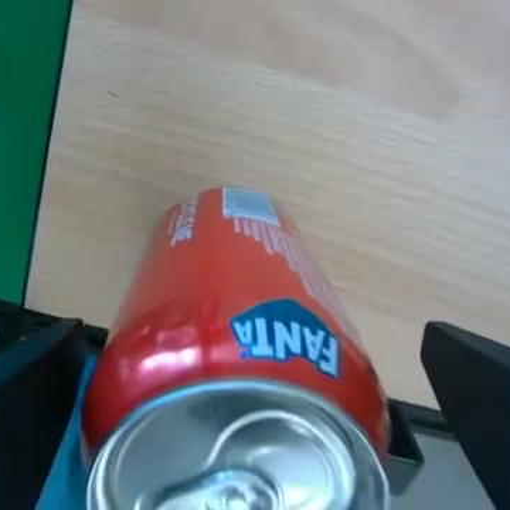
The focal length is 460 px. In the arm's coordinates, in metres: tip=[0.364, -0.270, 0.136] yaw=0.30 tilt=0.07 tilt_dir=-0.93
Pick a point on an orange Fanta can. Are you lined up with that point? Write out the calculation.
Orange Fanta can: pixel (231, 376)
Going straight down, the gripper lands at: (256, 339)
Offset right in the image: about -0.008 m
Offset up in the image: about 0.009 m (measured parallel to the ground, though from here the point appears below the landing spot)
Image right, in the arm's axes = (cos(yaw), sin(yaw)) = (cos(0.30), sin(0.30)) = (0.955, 0.296)
Image up, in the arm's axes = (-sin(yaw), cos(yaw)) = (-0.296, 0.955)
Move = offset right * image right + offset up * image up = -0.008 * (0.955, 0.296) + 0.009 * (-0.296, 0.955) = (-0.010, 0.006) m
New position = tip + move = (0.364, -0.270) + (-0.010, 0.006) = (0.354, -0.264) m
Distance to move = sqrt((-0.010)^2 + 0.006^2) = 0.012 m
Lined up (within 0.02 m)? 0.012 < 0.02, so yes
